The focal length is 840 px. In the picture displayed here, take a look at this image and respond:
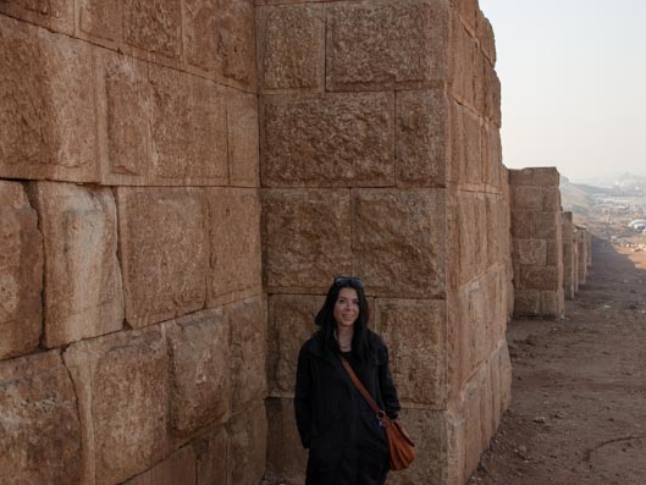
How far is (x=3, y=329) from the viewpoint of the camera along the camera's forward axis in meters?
3.04

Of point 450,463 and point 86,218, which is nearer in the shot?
point 86,218

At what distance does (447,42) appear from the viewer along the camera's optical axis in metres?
5.01

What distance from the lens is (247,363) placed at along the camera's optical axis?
194 inches

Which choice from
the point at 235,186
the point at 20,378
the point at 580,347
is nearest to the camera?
the point at 20,378

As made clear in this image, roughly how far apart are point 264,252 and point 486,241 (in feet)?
7.15

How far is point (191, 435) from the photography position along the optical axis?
4.27m

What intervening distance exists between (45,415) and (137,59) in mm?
1661

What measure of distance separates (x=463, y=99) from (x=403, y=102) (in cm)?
81

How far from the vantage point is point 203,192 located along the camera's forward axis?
176 inches

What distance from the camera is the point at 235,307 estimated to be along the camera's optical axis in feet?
15.7

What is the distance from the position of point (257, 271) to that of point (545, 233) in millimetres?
11244

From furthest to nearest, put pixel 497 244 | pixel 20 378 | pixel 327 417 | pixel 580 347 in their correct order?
pixel 580 347, pixel 497 244, pixel 327 417, pixel 20 378

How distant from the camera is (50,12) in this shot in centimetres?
327

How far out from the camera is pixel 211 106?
4.55 m

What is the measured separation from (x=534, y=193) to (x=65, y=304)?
13.4 metres

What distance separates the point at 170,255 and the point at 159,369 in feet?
1.81

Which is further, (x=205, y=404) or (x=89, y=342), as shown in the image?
(x=205, y=404)

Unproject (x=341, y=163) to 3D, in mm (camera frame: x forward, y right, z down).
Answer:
(5061, 110, -475)

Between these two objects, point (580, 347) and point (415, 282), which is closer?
point (415, 282)

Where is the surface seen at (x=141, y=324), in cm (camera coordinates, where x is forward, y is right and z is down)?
(386, -84, 38)

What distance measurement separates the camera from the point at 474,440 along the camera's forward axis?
19.0 ft

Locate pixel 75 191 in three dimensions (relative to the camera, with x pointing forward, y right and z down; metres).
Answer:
(3.42, -1.01, -0.21)
